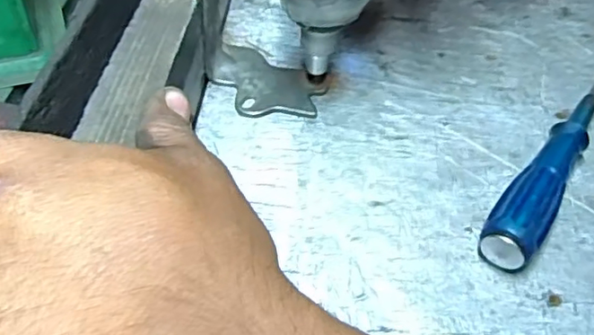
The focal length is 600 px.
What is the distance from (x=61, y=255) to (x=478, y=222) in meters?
0.227

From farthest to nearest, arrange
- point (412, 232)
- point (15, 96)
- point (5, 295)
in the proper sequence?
point (15, 96)
point (412, 232)
point (5, 295)

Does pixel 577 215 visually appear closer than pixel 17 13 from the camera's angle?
Yes

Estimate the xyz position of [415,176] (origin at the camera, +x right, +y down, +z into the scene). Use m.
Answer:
(0.067, 0.005, 0.332)

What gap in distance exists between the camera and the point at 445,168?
337 millimetres

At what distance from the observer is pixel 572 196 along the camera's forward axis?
0.332 metres

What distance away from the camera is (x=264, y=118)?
13.81 inches

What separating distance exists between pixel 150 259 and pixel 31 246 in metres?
0.029

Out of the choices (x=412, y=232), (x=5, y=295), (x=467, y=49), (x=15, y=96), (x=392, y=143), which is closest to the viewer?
(x=5, y=295)

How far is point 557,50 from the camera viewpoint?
41.9 cm

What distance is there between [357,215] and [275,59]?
12.8 cm

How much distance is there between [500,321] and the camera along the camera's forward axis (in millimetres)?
277

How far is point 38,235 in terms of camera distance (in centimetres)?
14.8

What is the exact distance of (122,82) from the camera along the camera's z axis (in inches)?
10.09

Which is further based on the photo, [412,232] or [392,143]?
[392,143]

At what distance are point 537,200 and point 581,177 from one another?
0.218 feet

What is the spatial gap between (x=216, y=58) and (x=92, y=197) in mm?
229

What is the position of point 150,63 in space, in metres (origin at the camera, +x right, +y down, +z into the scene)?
(-0.065, -0.047, 0.267)

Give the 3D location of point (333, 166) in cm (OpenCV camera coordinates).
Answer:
(2.1, -0.1, 33.1)

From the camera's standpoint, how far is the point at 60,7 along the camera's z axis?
539 mm

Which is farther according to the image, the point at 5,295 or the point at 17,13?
the point at 17,13

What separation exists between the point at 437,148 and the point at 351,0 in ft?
0.348

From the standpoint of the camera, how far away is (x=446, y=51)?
0.407 meters
